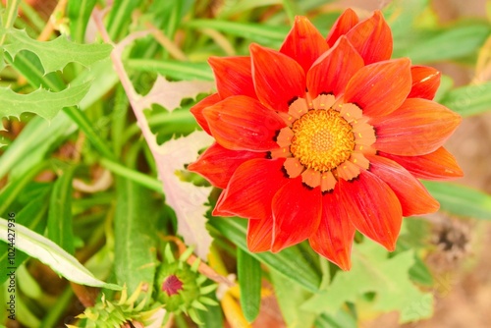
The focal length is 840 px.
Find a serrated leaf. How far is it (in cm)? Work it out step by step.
Pixel: (174, 151)
Endpoints: (136, 33), (205, 257)
Size in the image = √((205 − 136)² + (257 − 33)²) = 234 px
True size ≈ 7.4 cm
Depth = focal length × true size / size in the image = 840 × 7.4 / 234 = 26.6 cm
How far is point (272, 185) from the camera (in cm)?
23.9
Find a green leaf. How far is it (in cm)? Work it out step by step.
Pixel: (377, 283)
Endpoints: (308, 300), (431, 295)
Size in the image = √((431 − 308)² + (300 − 295)²) = 123 px
True size ≈ 4.5 cm
Depth = focal length × true size / size in the image = 840 × 4.5 / 123 = 30.7 cm
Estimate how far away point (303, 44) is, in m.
0.231
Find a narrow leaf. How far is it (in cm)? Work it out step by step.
Pixel: (135, 236)
Endpoints: (131, 181), (141, 296)
Size in the image = √((141 − 131)² + (296 − 181)²) = 115 px
True size ≈ 3.8 cm
Depth = focal length × true size / size in the image = 840 × 3.8 / 115 = 27.8 cm
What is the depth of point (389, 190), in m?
0.237
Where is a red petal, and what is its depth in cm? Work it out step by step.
Pixel: (414, 128)
Endpoints: (377, 137), (460, 116)
Size in the image = √((460 − 377)² + (137 − 116)²) = 86 px
True size ≈ 2.4 cm
Depth = focal length × true size / size in the image = 840 × 2.4 / 86 = 23.4 cm
